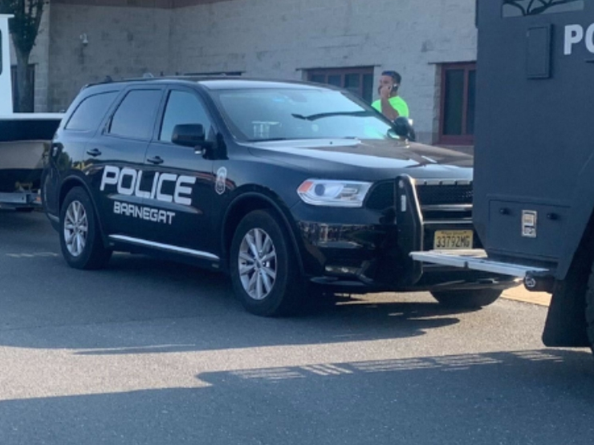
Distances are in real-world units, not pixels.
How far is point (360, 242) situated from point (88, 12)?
19445 millimetres

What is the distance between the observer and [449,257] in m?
7.39

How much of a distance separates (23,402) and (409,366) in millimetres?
2353

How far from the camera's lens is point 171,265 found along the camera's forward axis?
39.8ft

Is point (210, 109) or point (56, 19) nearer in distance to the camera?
point (210, 109)

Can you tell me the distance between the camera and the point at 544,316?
31.6ft

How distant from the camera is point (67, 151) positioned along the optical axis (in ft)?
38.2

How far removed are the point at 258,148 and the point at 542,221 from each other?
3055mm

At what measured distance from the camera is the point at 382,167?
8.72m

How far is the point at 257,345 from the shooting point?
8040 mm

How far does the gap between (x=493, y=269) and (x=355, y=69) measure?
14.9 meters

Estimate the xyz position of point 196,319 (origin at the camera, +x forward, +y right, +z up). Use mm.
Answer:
(9034, -724, -697)

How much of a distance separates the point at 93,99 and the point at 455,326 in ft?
14.9

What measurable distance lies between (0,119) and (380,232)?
7458 mm

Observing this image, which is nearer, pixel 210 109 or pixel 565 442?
pixel 565 442

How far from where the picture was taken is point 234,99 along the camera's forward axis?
10.1m

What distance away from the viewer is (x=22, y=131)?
14.8 metres

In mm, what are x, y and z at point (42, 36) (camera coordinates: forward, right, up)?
(26614, -5435, 3981)

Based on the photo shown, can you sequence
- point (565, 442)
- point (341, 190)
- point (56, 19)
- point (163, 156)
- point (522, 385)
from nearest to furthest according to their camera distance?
1. point (565, 442)
2. point (522, 385)
3. point (341, 190)
4. point (163, 156)
5. point (56, 19)

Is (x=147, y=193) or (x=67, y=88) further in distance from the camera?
(x=67, y=88)

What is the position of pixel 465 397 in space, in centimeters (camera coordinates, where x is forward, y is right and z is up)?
(676, 90, -93)

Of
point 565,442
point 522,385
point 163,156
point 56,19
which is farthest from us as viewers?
point 56,19

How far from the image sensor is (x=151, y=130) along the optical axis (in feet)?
34.9
